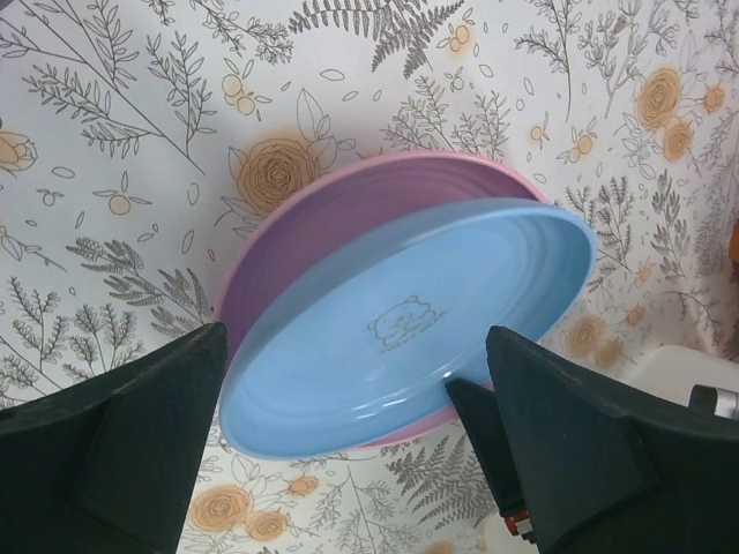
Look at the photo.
how far forward must the claw go to be level with the light blue plate located at (348,360)
A rough figure will do. Answer: 40mm
Is the pointing axis of your fingers within 50mm of the light blue plate located at (348,360)? Answer yes or no. Answer: no
